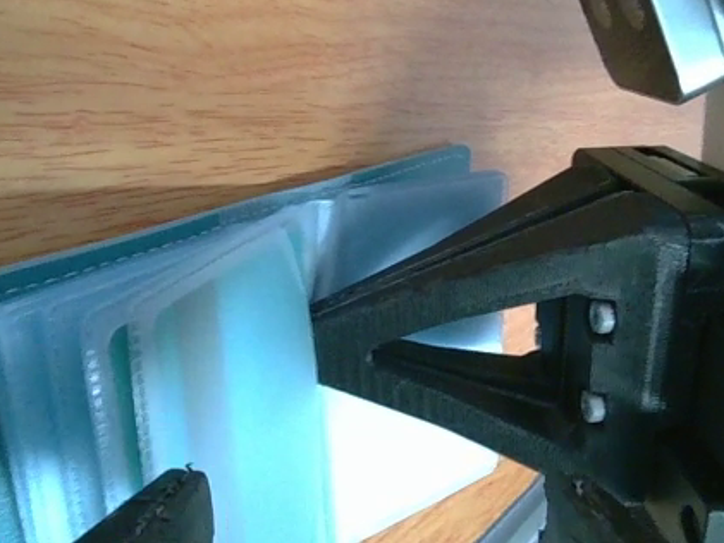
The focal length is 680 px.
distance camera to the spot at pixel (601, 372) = 135 mm
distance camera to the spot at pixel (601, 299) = 132 mm
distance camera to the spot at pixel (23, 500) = 99 mm
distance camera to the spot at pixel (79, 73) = 104 mm
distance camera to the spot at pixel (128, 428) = 100 mm
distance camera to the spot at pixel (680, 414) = 134 mm
